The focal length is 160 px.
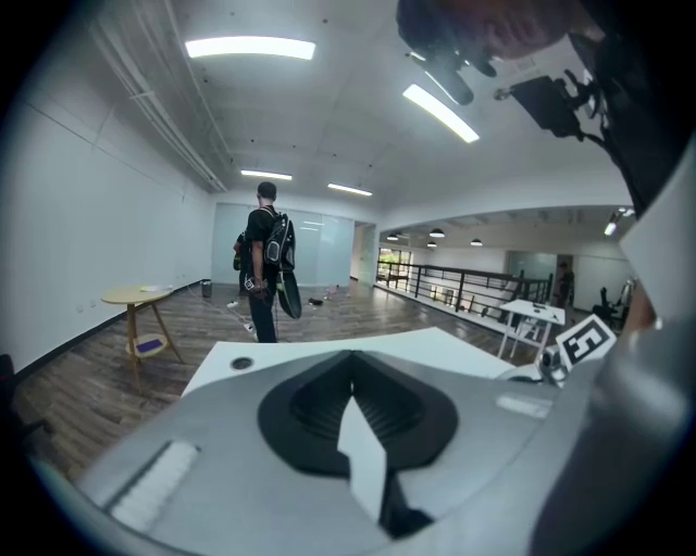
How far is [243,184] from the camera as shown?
11.857ft

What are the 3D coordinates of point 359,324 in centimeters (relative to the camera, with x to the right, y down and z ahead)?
(15.1, 74.3, 237.5)

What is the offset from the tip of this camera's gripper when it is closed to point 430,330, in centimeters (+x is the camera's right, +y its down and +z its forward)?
(34.2, 19.3, 54.3)

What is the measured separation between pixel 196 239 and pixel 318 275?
3.252m

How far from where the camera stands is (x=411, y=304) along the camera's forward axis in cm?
364.6

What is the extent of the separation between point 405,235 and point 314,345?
519.0 cm

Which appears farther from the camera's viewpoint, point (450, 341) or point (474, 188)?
point (474, 188)

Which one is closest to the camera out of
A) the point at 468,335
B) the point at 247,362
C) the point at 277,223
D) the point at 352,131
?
the point at 247,362

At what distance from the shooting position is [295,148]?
311.8 cm

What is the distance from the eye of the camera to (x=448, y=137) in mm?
2266

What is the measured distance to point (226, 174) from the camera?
3335mm

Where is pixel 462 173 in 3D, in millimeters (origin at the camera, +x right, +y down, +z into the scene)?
(2270, -2026, 2612)

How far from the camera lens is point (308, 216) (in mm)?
4421

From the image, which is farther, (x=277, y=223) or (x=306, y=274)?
(x=306, y=274)

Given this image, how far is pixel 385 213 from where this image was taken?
16.760 ft

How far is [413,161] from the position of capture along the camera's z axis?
3326mm

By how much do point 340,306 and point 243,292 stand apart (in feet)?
7.158

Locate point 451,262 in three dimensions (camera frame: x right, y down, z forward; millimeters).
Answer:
(3066, -355, 4464)

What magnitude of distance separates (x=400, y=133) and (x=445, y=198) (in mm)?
1624

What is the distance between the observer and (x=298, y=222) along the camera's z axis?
170.67 inches

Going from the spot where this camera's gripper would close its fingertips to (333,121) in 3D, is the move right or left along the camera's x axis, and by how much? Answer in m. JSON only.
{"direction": "left", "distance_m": 0.291}

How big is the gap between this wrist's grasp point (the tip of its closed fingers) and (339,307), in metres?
2.980

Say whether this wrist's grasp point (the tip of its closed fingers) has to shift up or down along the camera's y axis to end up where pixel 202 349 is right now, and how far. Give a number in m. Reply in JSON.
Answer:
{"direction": "down", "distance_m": 0.682}

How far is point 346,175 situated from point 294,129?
196.9 centimetres

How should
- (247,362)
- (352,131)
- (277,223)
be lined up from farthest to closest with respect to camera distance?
(352,131), (277,223), (247,362)

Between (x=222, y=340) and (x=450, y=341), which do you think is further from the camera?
(x=222, y=340)

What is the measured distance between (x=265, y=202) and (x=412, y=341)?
1452mm
